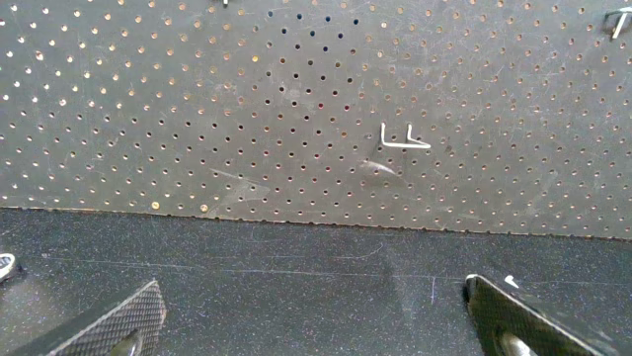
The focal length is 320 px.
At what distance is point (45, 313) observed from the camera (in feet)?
0.797

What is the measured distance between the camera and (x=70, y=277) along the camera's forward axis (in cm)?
27.3

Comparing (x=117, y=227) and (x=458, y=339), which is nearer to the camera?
(x=458, y=339)

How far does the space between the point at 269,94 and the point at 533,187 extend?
30.5 cm

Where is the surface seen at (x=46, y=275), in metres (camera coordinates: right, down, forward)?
(-0.225, 0.083, 0.272)

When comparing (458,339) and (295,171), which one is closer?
(458,339)

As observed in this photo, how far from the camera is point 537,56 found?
0.997 ft

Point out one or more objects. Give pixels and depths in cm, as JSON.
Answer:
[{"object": "pegboard", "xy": [297, 109], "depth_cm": 31.5}]

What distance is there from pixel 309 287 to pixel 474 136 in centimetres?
22.5

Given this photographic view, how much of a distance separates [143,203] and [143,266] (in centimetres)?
8.2

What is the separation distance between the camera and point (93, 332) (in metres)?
0.072

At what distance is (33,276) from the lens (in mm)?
271

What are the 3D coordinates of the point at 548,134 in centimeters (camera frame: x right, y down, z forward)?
(25.1, -4.6, 33.2)

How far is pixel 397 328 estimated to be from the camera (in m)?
0.258

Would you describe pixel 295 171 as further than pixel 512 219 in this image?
No

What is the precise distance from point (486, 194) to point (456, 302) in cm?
13.3

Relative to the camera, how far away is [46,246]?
30.0cm

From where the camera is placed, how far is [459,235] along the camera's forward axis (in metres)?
0.365
